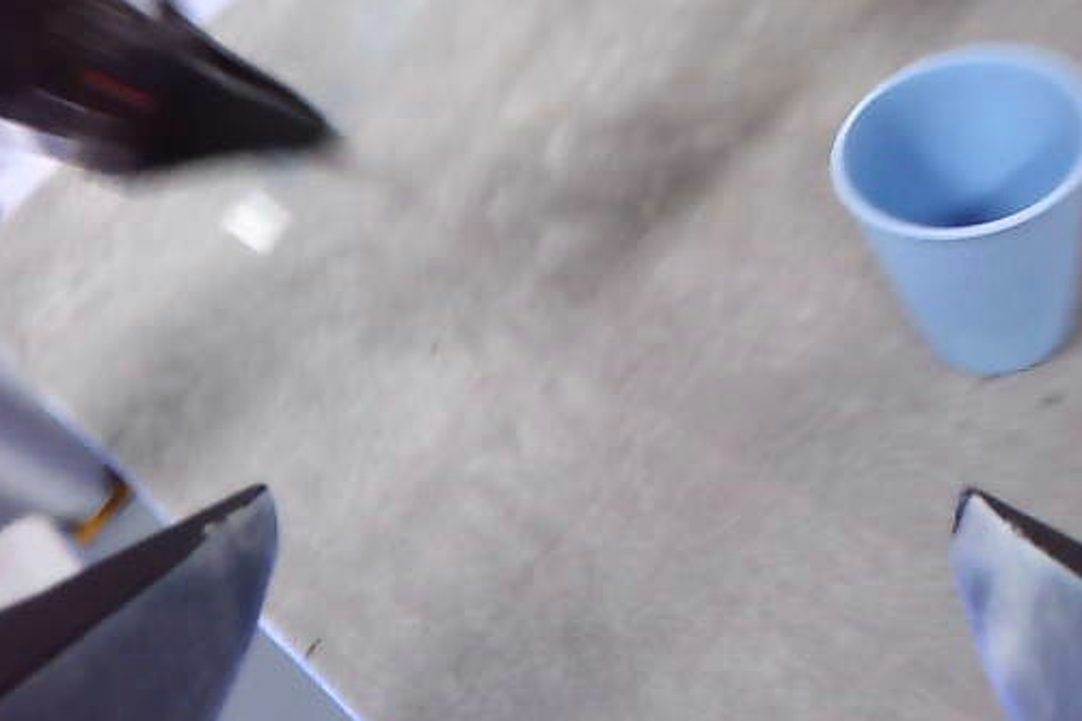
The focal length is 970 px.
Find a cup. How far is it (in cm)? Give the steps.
Location: (970, 154)
Opposite edges: (933, 348), (987, 47)
Span in pixels = √((987 − 933)² + (348 − 47)²) = 306 px
True span ≈ 11.6 cm
Distance = focal length × true span ÷ span in pixels = 970 × 11.6 ÷ 306 = 36.8 cm
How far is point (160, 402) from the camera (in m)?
0.577
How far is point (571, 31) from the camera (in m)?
0.625
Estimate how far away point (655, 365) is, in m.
0.451
